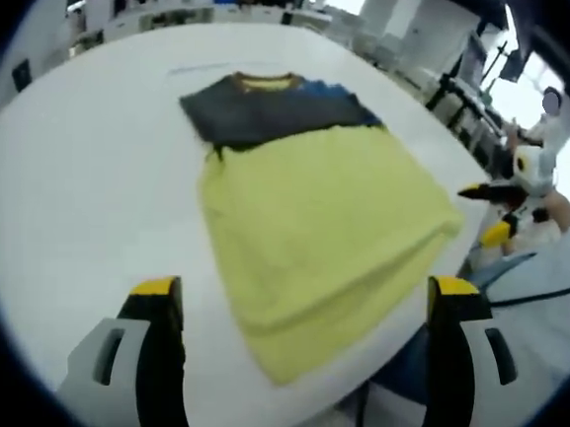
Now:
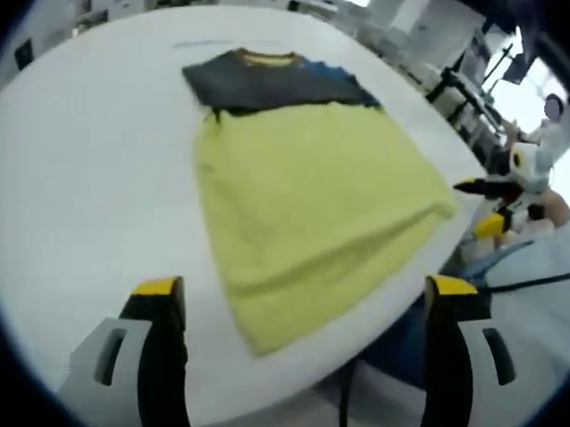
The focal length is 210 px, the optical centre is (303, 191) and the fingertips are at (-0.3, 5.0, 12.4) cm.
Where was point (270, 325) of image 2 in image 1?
[285, 359]
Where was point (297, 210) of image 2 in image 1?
[306, 249]
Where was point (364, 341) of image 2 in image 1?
[375, 366]
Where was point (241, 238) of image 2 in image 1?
[253, 280]
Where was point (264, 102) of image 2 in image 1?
[265, 133]
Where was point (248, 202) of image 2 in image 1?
[258, 245]
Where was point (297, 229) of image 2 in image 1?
[307, 268]
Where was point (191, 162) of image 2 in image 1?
[196, 205]
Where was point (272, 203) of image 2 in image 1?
[281, 244]
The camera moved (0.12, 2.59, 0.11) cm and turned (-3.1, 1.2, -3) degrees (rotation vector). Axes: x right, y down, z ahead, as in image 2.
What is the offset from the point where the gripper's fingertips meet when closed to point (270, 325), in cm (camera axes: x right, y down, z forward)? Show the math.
Match in image 1: (285, 359)
Lens distortion: too large to triangulate
Estimated depth: about 13.2 cm
Right of the camera: about -2.4 cm
Down from the camera: about 10.0 cm
From the fingertips = (right, down, depth) - fingertips = (-2.4, 10.0, 13.2) - (-0.3, 5.0, 12.4) = (-2.1, 5.0, 0.8) cm
If I closed now, would that point be between the fingertips? no
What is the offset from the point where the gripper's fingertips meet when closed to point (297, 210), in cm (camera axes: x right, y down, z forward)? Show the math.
Match in image 1: (306, 249)
Lens distortion: small
Without the rotation = (306, 249) rotated by (3.1, -1.2, 3) degrees = (299, 237)
Parallax in y = 237 - 210 = 27 px
Pixels from centre = 237 - 191 = 46 px
Depth = (focal length * move down - pixels from centre * move ahead) / parallax = (210 * 2.59 - 46 * 0.11) / 27 = (543.9 - 5.06) / 27 = 538.84 / 27 = 20.0 cm
Right of the camera = (x - centre x) * depth / focal length = (297 - 303) * 20.0 / 210 = -0.6 cm
Down from the camera = (y - centre y) * depth / focal length = (210 - 191) * 20.0 / 210 = 1.8 cm
From the fingertips = (right, down, depth) - fingertips = (-0.6, 1.8, 20.0) - (-0.3, 5.0, 12.4) = (-0.3, -3.2, 7.6) cm
If I closed now, would that point be between the fingertips? no
